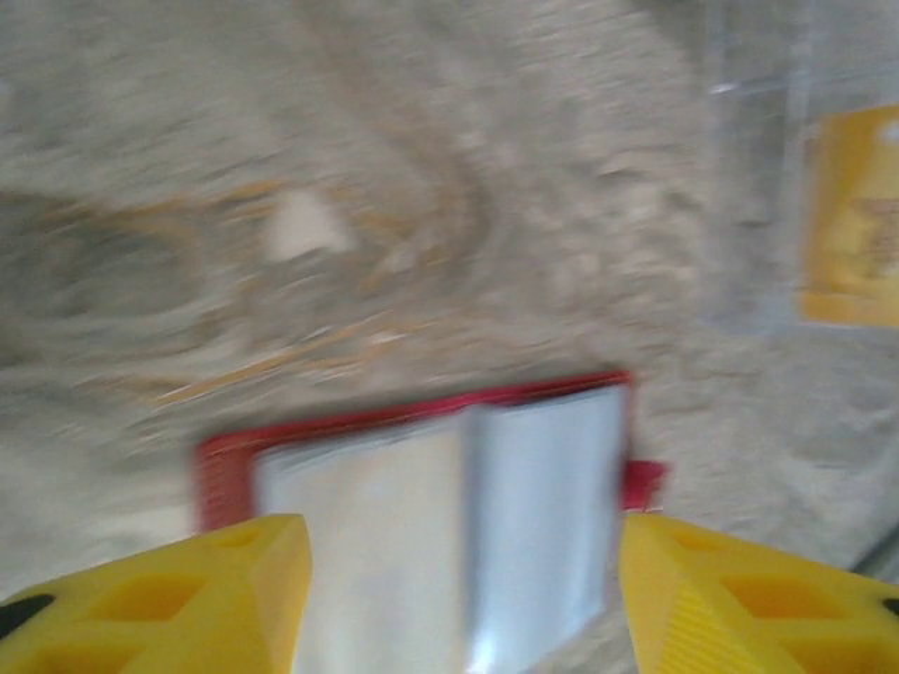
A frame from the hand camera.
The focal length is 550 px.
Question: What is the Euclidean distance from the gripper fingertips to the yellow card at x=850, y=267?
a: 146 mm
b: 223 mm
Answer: b

